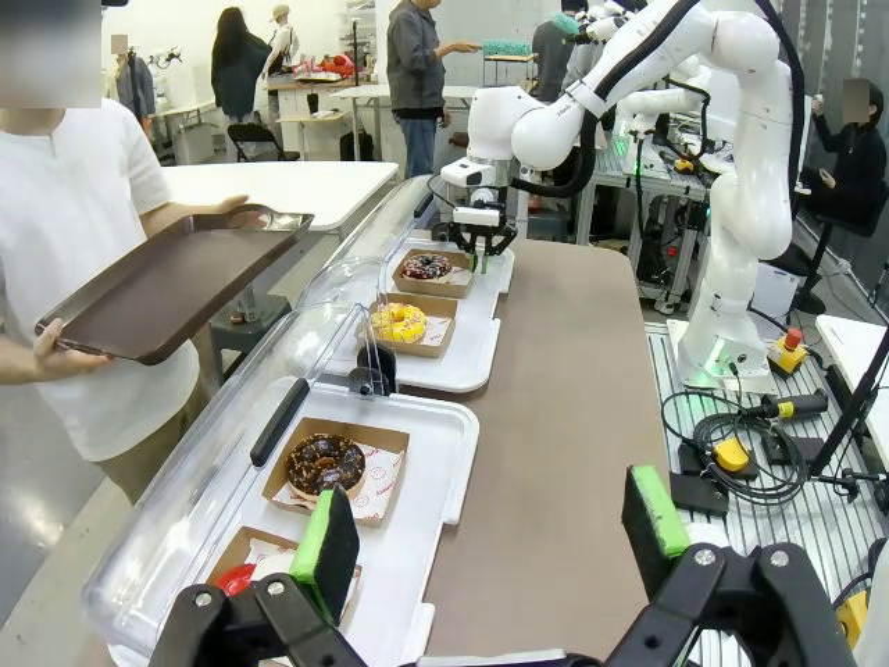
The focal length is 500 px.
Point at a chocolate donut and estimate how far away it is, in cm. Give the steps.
Location: (424, 267)
Edges: (403, 266), (450, 266)
Span in the image = 450 - 403 = 47 px
True span ≈ 9.1 cm
Distance from the camera = focal length · true span / span in the image = 500 · 9.1 / 47 = 96.8 cm
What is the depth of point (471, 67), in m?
3.904
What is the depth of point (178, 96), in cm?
384.1
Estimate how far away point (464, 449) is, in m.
0.593
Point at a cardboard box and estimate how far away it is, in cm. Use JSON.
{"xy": [452, 291], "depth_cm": 89.9}
